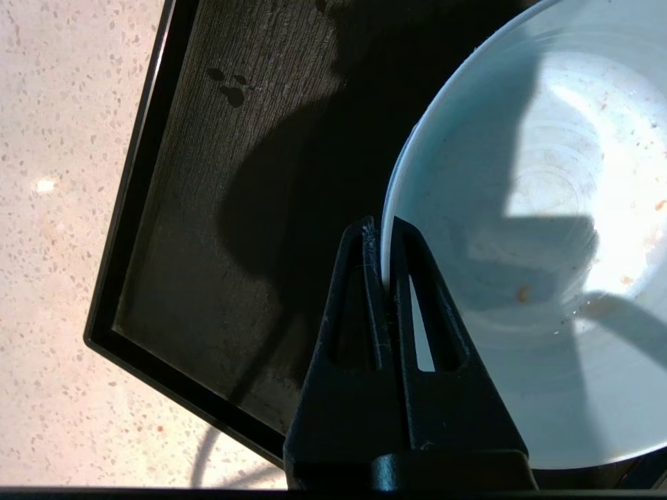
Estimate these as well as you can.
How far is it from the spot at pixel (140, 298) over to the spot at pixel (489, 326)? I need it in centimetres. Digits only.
16.9
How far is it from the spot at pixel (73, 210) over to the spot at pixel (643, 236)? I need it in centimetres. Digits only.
25.9
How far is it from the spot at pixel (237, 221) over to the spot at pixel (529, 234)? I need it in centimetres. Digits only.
12.3
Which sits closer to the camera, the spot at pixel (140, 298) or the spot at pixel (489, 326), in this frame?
spot at pixel (489, 326)
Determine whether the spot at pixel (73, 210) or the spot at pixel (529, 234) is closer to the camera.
spot at pixel (529, 234)
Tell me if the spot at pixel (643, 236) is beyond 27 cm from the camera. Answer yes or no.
No
